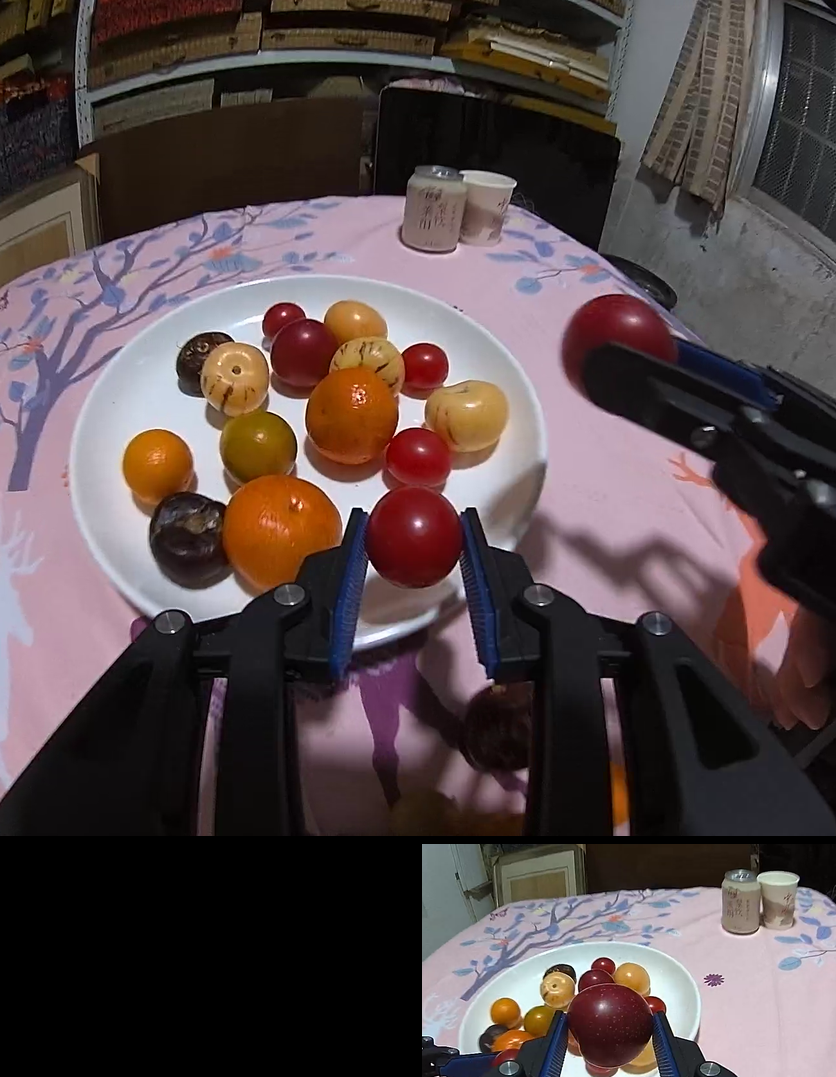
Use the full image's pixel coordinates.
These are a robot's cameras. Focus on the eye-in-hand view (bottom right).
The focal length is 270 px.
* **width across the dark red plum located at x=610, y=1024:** 35 millimetres
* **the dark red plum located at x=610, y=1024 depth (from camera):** 106 millimetres
